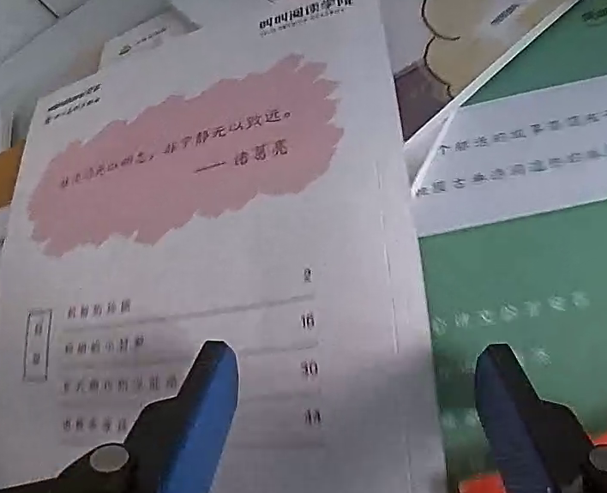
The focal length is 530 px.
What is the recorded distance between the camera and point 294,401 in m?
0.134

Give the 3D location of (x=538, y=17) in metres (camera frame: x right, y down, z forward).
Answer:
(0.078, -0.077, 0.154)

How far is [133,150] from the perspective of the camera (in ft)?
0.608

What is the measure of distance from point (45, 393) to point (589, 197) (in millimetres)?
184

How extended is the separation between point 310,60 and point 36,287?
12.9cm

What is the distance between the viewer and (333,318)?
13.6 cm

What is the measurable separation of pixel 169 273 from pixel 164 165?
40 millimetres

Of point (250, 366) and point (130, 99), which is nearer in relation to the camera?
point (250, 366)

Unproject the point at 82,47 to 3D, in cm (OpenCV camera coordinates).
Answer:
(-14.4, -12.5, 30.4)

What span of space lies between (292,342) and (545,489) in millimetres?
82

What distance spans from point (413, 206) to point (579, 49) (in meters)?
0.079

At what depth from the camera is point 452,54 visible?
0.531 feet

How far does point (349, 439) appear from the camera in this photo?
0.125 meters

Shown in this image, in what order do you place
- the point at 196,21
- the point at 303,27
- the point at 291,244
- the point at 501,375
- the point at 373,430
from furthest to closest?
the point at 196,21 → the point at 303,27 → the point at 291,244 → the point at 373,430 → the point at 501,375

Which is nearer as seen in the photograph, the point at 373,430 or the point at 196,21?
the point at 373,430

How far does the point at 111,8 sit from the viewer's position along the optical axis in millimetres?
312

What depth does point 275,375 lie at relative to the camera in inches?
5.43

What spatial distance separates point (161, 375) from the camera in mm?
149

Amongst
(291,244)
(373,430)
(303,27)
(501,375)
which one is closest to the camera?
(501,375)

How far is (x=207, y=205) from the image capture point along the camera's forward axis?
0.535ft

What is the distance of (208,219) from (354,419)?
74 millimetres

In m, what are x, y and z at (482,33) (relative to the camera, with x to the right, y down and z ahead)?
(0.059, -0.071, 0.161)
